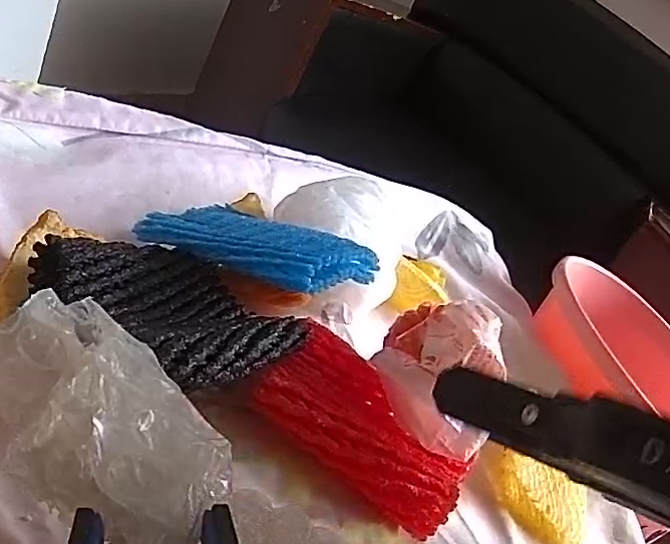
does the camera sit more than 0.26 m from pixel (83,403)
(Y/N)
=> N
0.09 m: is pixel (48,532) farther than that from the camera? (Y/N)
=> Y
Guess how far pixel (618,480) is from the lens. Give it in m.
=> 0.139 m
